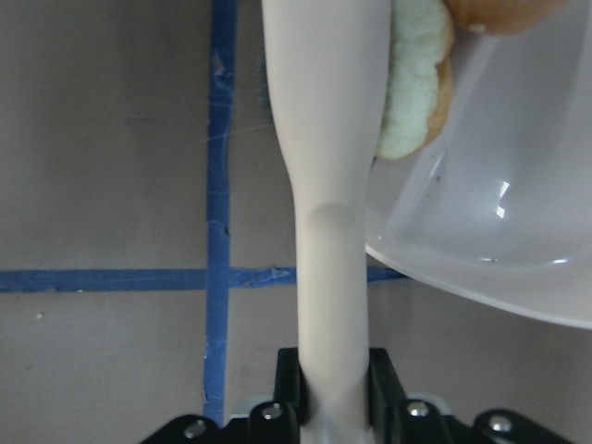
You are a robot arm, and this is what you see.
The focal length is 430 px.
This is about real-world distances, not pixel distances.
distance point [166, 388] to point [564, 265]: 20.8 centimetres.
far object point [564, 265] vs point [421, 428]: Point [564, 265].
point [35, 318] distance from viewpoint: 18.6 centimetres.
point [180, 35] depth estimate: 17.0 centimetres.
point [344, 312] vs point [166, 388] closest: Point [344, 312].
